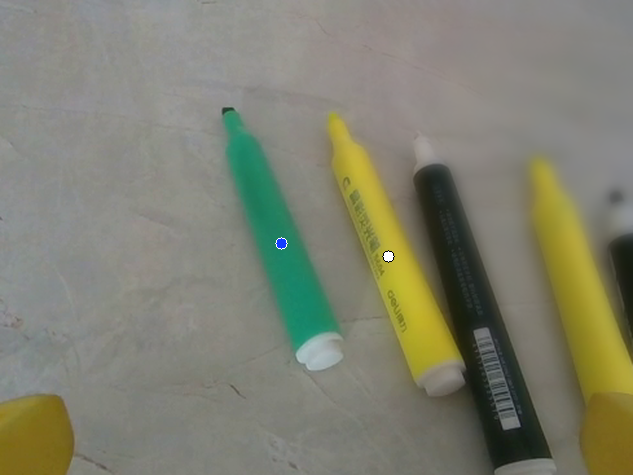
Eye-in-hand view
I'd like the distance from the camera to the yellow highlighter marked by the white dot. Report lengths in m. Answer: 0.166 m
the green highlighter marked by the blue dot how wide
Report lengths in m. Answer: 0.015 m
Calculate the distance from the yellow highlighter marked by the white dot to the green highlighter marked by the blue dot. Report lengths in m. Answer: 0.036 m
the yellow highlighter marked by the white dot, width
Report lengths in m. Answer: 0.015 m
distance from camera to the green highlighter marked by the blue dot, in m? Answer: 0.169 m
